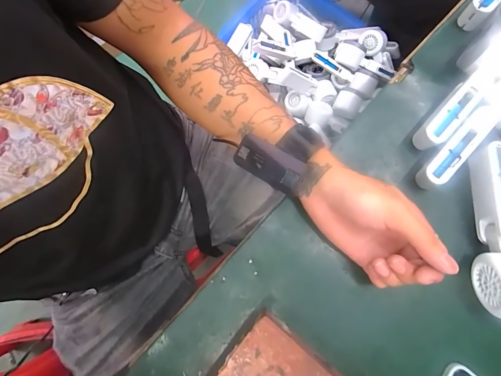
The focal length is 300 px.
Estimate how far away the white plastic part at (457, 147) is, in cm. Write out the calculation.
Endpoints: (495, 108), (422, 188)
Actual size ≈ 11.8 cm
Apparent size = √((495 − 422)² + (188 − 108)²) = 108 px
Depth = focal length × actual size / apparent size = 300 × 11.8 / 108 = 32.8 cm
